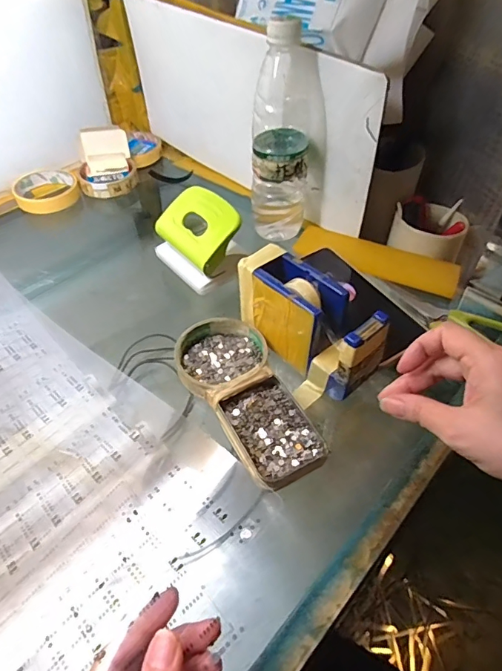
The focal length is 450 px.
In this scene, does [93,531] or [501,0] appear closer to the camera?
[93,531]

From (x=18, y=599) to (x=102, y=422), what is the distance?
4.77 inches

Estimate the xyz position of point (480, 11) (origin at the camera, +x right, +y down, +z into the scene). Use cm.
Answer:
(23.1, -32.5, 45.1)

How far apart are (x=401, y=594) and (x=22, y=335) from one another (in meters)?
0.978

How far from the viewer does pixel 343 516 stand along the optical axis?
1.676 ft

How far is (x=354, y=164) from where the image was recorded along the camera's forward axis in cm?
49.3

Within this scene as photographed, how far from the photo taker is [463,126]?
515 millimetres

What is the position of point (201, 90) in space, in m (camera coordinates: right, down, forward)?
(-0.069, -0.339, 0.620)

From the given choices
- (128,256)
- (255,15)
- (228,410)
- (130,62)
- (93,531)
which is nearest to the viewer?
(93,531)

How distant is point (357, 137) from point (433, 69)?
14.6 cm

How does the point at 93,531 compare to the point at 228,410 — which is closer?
the point at 93,531

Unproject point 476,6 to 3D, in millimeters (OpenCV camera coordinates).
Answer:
(227, -332, 453)

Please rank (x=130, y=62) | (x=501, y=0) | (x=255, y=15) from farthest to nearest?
(x=130, y=62), (x=255, y=15), (x=501, y=0)

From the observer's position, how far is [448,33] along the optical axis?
48.7 centimetres

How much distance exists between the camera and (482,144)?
1.661ft

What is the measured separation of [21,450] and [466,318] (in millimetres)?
426

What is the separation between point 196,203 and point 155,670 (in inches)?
16.26

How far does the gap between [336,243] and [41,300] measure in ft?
1.521

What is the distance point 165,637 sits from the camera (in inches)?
8.95

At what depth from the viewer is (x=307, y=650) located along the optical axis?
281 mm

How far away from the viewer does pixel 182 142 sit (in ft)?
2.381

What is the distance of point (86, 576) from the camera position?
26.5 centimetres

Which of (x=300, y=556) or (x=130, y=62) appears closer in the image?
(x=300, y=556)
